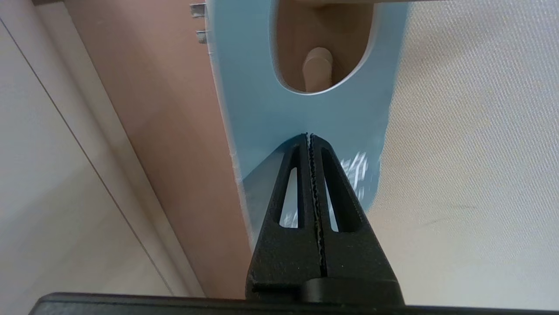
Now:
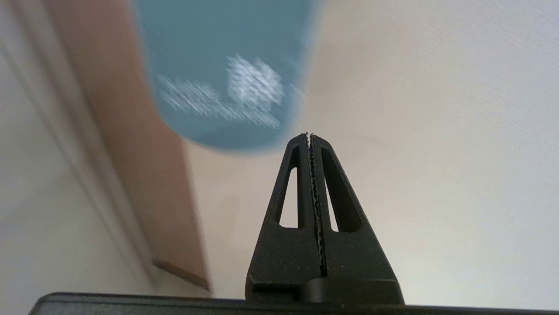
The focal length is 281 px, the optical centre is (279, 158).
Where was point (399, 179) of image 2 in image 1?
[502, 243]
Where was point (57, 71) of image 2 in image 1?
[123, 152]
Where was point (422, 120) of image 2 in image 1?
[527, 184]
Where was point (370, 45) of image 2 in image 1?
[457, 117]
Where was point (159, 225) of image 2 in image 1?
[218, 281]
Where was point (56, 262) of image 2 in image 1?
out of view
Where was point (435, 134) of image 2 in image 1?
[545, 197]
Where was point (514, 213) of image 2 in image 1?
out of view
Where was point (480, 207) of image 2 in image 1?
out of view
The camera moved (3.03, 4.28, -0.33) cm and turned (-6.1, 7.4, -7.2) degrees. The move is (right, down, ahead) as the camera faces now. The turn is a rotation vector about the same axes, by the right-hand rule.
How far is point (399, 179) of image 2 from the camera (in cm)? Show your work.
In image 1: (502, 243)
Lens distortion: small
Without the rotation = (502, 243) rotated by (6.1, -7.4, 7.2) degrees = (434, 228)
Disparity in y = 228 - 179 = 49 px
Pixels from centre = 228 - 158 = 70 px
Depth = (focal length * move down - pixels from centre * move ahead) / disparity = (281 * 4.28 - 70 * (-0.33)) / 49 = (1202.68 - (-23.1)) / 49 = 1225.78 / 49 = 25.0 cm
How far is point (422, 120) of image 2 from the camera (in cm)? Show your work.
In image 1: (527, 184)
Lens distortion: too large to triangulate
Estimated depth ≈ 20.5 cm
